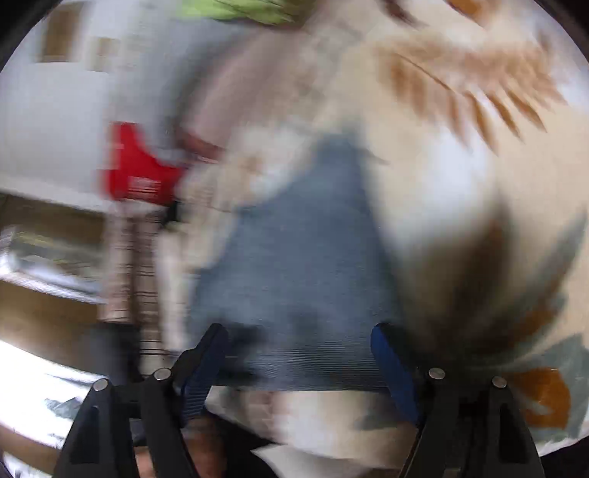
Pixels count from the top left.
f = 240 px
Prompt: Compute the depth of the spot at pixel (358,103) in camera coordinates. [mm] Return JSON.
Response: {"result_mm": 164}

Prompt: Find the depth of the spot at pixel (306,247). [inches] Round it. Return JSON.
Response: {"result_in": 7}

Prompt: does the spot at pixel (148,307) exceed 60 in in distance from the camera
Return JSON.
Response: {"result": false}

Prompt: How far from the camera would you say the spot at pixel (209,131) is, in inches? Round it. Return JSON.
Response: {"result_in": 26}

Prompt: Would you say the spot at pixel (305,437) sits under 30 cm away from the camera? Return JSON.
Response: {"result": true}

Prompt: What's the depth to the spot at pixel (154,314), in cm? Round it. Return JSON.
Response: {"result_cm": 63}

